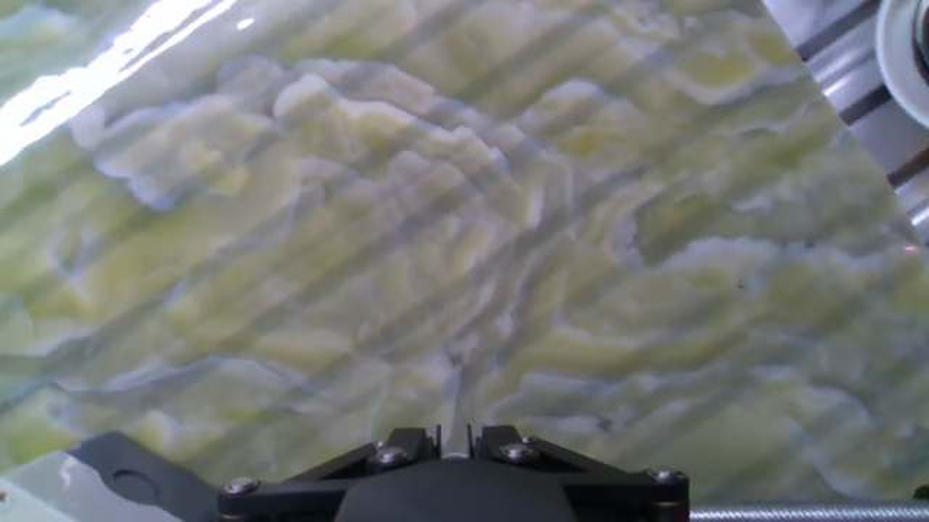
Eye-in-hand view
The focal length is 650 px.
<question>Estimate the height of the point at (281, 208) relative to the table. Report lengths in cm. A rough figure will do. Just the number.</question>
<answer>0</answer>
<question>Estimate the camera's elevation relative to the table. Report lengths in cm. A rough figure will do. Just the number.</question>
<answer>33</answer>
